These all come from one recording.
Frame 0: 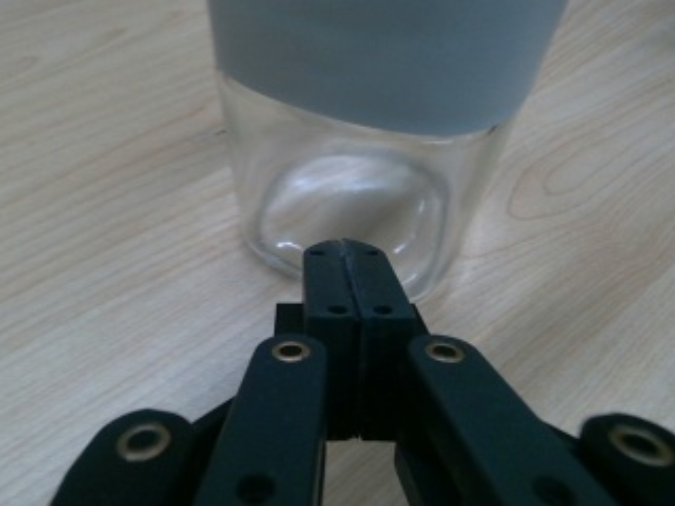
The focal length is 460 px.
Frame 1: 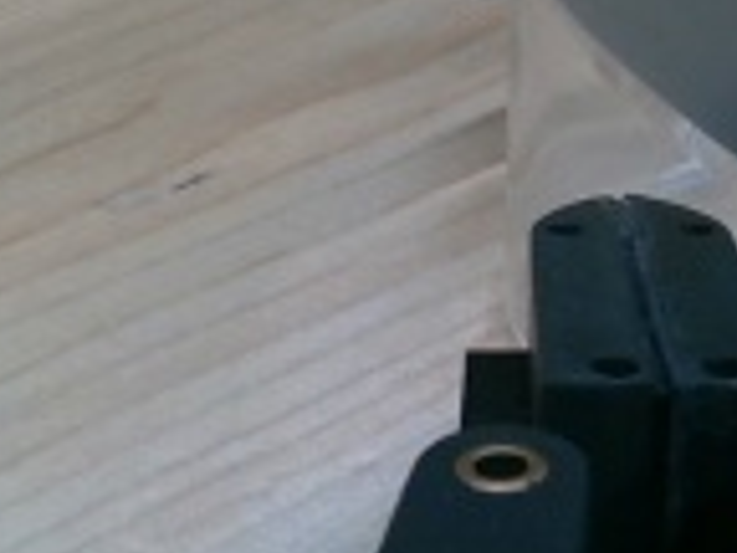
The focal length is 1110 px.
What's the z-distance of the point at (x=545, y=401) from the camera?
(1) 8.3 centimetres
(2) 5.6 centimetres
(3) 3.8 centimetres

1

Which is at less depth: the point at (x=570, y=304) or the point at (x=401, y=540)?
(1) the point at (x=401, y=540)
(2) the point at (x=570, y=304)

1

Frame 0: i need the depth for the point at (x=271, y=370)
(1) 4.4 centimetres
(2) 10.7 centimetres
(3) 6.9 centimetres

3

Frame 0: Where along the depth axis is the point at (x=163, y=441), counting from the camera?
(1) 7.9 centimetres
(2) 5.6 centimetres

2

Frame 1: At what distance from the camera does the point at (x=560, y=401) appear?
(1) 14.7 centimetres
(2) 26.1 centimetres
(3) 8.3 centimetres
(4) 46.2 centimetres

3

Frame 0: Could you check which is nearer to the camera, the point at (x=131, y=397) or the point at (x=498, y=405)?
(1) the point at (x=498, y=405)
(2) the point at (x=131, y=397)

1

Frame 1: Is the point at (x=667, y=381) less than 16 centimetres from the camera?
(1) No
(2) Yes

2

